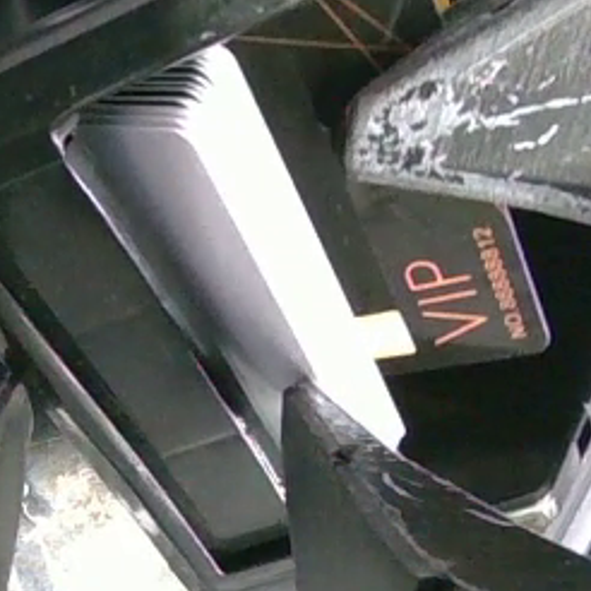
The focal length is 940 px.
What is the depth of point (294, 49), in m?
0.131
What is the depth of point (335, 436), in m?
0.116
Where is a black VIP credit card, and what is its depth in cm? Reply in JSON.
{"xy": [450, 255], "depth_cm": 14.9}
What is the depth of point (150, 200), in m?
0.122
